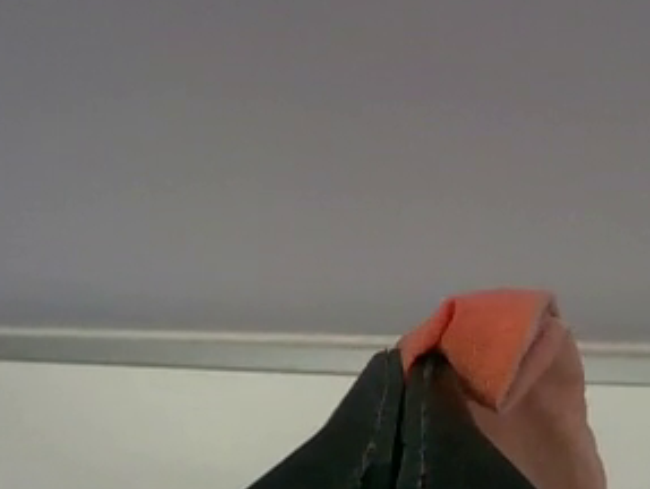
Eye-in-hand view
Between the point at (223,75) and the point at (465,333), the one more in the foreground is the point at (465,333).
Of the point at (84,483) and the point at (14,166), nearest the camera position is the point at (14,166).
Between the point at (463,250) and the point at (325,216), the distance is 0.088 m.
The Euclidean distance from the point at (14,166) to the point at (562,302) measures 0.362 m.
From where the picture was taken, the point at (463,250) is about 0.552 m away.
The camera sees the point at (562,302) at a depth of 0.572 m.
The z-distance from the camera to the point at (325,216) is 0.559 m.
